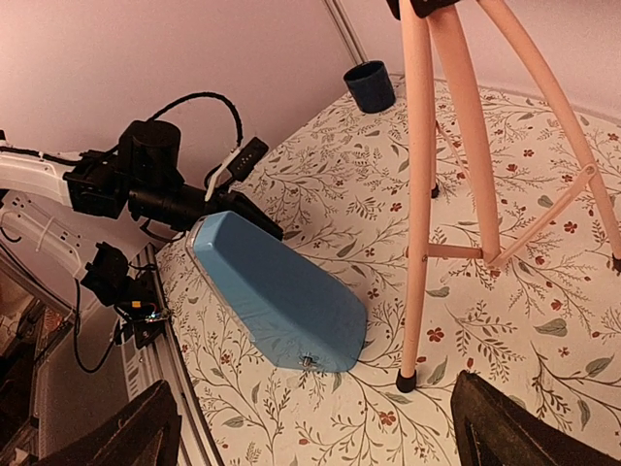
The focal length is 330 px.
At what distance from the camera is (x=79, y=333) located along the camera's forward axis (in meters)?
0.661

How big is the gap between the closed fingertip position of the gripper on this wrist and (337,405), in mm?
250

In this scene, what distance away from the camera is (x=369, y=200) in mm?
485

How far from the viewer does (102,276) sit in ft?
1.557

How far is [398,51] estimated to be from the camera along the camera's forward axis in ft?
2.279

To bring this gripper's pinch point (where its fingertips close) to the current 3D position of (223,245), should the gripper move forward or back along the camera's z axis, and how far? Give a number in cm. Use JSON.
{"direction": "forward", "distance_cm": 14.9}

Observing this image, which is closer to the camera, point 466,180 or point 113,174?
point 113,174

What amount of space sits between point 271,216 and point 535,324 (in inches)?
17.43

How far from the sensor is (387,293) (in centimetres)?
37.0

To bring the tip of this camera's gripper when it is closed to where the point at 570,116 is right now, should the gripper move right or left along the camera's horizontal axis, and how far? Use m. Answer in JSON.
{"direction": "right", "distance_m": 0.164}

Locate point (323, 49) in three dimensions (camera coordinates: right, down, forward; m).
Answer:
(0.031, -0.474, 0.776)

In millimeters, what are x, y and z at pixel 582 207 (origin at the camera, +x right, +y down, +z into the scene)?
(321, -28, 301)

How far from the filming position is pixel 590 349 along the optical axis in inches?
8.44

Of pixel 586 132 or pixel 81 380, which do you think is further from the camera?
pixel 81 380

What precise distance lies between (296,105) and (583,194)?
2.245 ft

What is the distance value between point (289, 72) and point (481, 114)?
0.679m

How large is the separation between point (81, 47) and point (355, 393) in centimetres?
77.4

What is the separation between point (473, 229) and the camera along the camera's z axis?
365 millimetres

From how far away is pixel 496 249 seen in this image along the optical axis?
27.8 cm

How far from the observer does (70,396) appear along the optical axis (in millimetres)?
520

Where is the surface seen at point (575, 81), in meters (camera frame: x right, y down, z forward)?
(0.429, -0.243, 0.380)

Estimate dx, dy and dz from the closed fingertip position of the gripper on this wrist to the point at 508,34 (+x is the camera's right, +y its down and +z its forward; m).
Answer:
(0.108, -0.161, 0.045)

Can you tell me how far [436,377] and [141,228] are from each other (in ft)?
2.150

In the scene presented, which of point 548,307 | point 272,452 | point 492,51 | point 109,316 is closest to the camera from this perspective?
point 548,307

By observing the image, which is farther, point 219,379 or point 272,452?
point 219,379

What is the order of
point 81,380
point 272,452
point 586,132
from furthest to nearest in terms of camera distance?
point 81,380 → point 586,132 → point 272,452

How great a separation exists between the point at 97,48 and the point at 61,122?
0.573 ft
